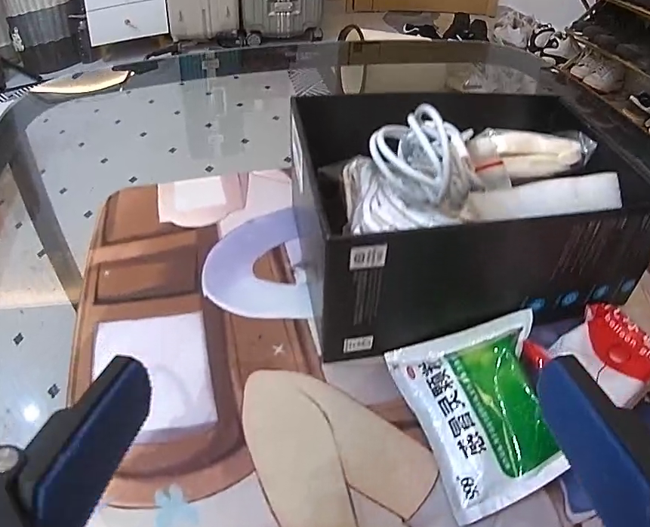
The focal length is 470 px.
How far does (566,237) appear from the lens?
17.5cm

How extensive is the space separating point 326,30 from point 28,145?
185.1 centimetres

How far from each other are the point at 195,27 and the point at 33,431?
6.101 feet

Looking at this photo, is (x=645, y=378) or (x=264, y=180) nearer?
(x=645, y=378)

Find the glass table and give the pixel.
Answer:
(47, 176)

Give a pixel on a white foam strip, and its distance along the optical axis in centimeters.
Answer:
(546, 195), 20.3 centimeters

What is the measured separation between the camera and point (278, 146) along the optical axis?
35.4 centimetres

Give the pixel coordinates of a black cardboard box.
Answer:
(500, 267)

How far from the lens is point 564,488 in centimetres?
15.7

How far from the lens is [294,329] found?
220 mm

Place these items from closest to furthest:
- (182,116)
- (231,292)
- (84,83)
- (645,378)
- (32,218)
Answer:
(645,378)
(231,292)
(32,218)
(182,116)
(84,83)

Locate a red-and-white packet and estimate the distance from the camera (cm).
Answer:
[629, 350], 17.9 cm

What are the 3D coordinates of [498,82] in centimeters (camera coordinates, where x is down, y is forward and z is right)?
(-22.4, 51.8, 21.6)

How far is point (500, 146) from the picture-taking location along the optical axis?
223 millimetres

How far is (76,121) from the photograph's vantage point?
0.395 metres

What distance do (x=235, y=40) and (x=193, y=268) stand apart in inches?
69.03

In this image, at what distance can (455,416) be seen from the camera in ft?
0.581

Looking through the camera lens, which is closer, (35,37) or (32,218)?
(32,218)

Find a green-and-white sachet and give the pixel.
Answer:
[485,425]

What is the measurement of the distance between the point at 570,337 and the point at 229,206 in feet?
0.688

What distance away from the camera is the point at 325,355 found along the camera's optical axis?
20.1 centimetres

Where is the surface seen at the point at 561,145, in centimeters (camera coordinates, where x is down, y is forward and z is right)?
(-6.6, 23.3, 13.4)
